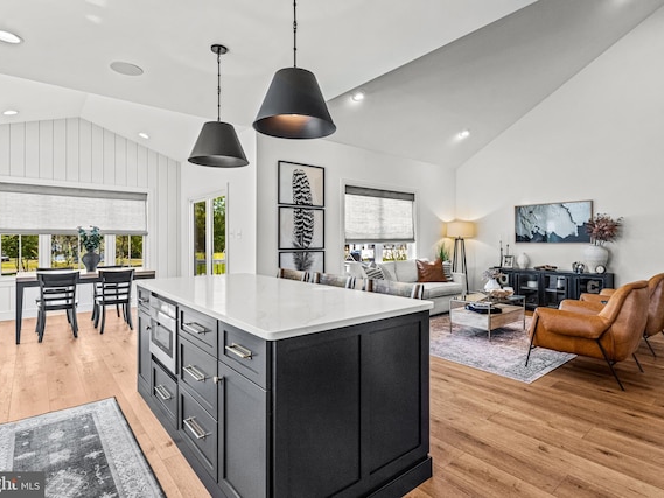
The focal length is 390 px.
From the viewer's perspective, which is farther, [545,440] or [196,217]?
[196,217]

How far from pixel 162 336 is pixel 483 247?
20.8 feet

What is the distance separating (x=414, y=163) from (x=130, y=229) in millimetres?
5181

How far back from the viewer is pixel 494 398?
2926 millimetres

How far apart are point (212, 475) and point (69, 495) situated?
27.9 inches

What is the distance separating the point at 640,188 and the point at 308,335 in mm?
6065

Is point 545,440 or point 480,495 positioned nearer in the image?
point 480,495

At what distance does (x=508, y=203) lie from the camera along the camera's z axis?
6.97 m

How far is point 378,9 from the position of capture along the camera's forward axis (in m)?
2.52

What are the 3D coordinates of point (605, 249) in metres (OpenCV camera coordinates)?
(4.04, 0.00, 5.70)

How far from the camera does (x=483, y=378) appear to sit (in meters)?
3.34

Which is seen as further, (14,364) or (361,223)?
(361,223)

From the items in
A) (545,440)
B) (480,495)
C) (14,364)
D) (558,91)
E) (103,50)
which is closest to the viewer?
(480,495)

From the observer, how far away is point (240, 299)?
6.91 ft

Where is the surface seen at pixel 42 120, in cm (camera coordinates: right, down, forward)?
(-438, -194, 596)

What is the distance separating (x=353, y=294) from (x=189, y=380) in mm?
997

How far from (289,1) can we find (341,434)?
96.9 inches

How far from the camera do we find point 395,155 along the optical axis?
6.73 m

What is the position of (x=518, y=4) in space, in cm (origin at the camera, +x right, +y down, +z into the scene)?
(119, -156, 247)

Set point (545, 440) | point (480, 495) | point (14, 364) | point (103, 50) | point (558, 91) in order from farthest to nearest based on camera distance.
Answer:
point (558, 91)
point (14, 364)
point (103, 50)
point (545, 440)
point (480, 495)

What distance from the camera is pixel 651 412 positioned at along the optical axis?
2636 mm

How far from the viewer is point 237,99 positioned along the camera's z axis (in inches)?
160

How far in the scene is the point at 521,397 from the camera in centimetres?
294
